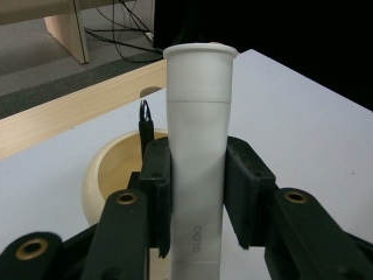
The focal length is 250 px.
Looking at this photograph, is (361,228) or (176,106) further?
(361,228)

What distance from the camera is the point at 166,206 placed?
7.5 cm

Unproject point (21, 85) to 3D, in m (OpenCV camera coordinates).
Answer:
(-0.966, -0.318, 1.419)

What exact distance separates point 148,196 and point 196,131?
0.026 meters

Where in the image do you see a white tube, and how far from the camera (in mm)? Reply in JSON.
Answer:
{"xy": [198, 169], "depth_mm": 86}

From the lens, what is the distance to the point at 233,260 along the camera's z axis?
238 millimetres

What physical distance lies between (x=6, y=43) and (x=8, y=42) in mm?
19

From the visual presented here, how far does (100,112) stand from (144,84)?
100mm

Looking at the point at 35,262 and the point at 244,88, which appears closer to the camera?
the point at 35,262

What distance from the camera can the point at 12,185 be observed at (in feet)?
0.862

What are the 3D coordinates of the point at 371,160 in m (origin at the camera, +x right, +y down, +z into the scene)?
(0.247, 0.027, 0.348)

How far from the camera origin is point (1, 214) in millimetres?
239

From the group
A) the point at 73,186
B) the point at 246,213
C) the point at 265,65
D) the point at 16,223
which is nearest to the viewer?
the point at 246,213

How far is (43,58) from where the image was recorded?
1635 millimetres

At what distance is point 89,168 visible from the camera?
0.175 meters

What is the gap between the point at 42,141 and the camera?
309 millimetres

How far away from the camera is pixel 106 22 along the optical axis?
80.67 inches

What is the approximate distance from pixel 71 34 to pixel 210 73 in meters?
1.760
